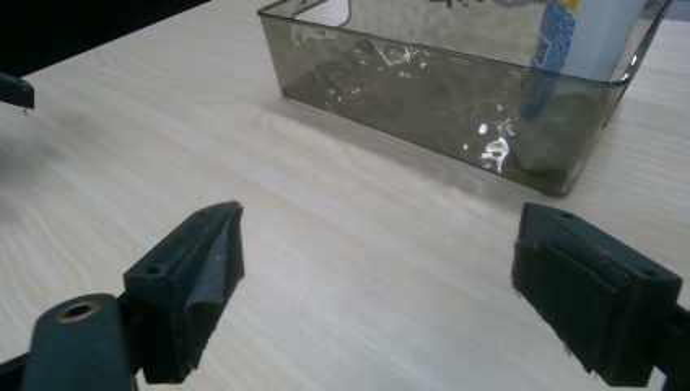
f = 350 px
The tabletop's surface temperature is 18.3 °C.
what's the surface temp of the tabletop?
18.3 °C
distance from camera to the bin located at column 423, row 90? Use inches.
It's about 8.9 in away.
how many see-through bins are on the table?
There is one see-through bin.
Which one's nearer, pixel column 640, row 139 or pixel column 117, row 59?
Pixel column 640, row 139 is the nearer one.
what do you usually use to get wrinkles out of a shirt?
an iron
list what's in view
gripper jaws, clear smoky bin, white and blue container, wood-grain tabletop
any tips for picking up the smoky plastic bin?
Grip it gently by the rim and keep it level so the contents don't tip over.
